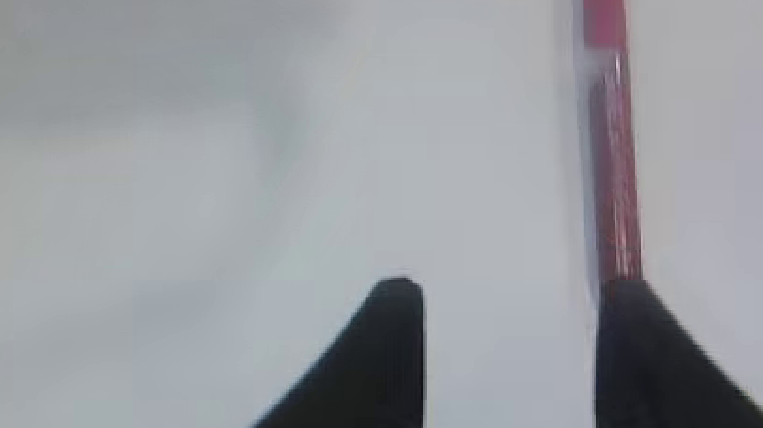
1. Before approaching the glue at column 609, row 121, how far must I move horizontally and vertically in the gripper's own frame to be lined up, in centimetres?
3.3 cm right, then 4.0 cm down
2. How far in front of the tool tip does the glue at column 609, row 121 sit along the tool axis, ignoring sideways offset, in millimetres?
173 mm
